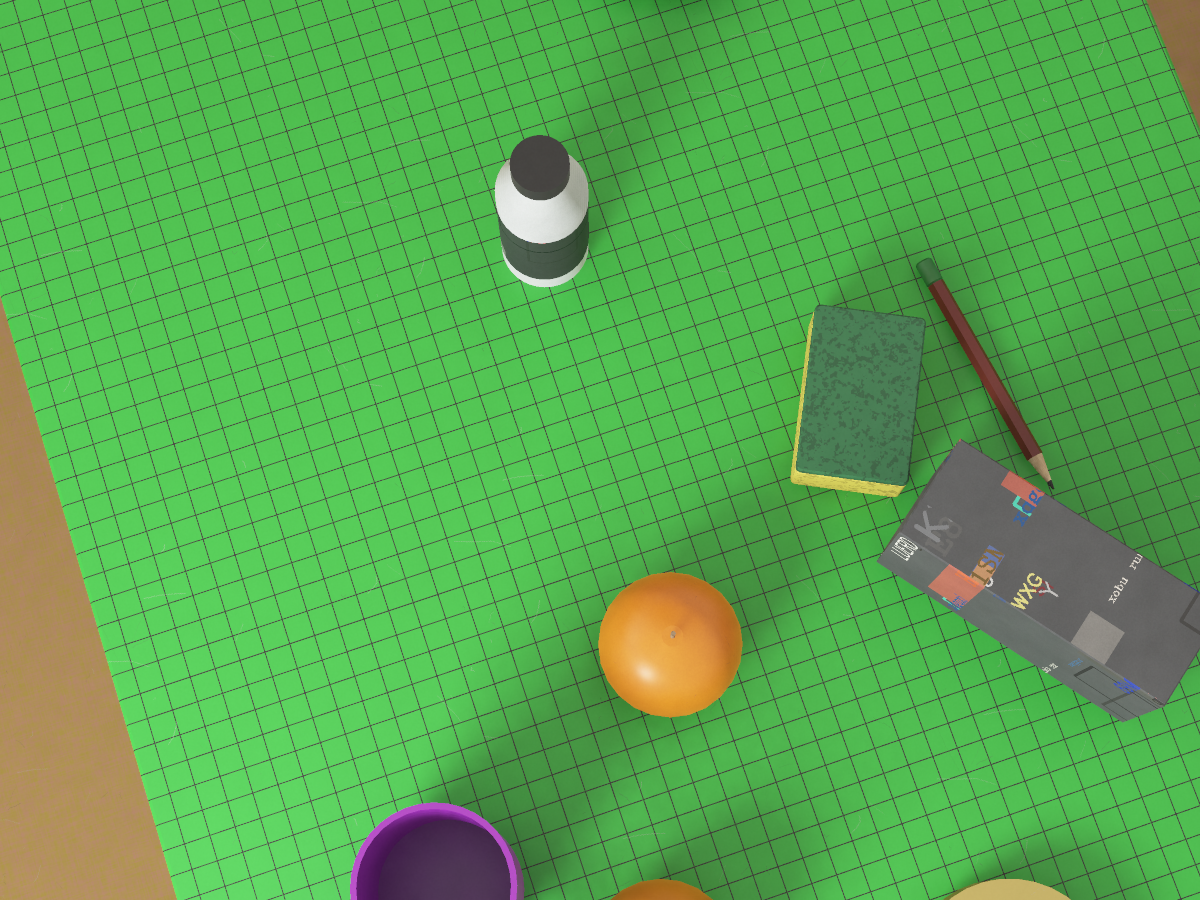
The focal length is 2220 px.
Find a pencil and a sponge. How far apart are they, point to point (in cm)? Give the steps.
Pencil: at (983, 367), depth ≈ 121.4 cm
Sponge: at (858, 401), depth ≈ 118.1 cm
Difference across the image ≈ 7.5 cm
Depth difference = 121.4 - 118.1 = 3.3 cm
Total distance = √(difference across the image² + depth difference²) = √(7.5² + 3.3²) = 8.2 cm
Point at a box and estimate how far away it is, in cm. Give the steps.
Pixel: (1048, 584)
Edge pixels: (917, 498), (1184, 672)
Apparent size = √((1184 - 917)² + (672 - 498)²) = 319 px
Physical size ≈ 15.7 cm
Distance = focal length × physical size / apparent size = 2220 × 15.7 / 319 = 109.3 cm
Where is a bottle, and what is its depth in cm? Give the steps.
Pixel: (543, 212)
Edge pixels: (497, 211), (588, 211)
Apparent size = 588 - 497 = 91 px
Physical size ≈ 4.7 cm
Distance = focal length × physical size / apparent size = 2220 × 4.7 / 91 = 114.7 cm
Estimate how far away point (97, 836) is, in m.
1.848
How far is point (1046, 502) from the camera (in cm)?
111.6
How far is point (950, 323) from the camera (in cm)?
122.3
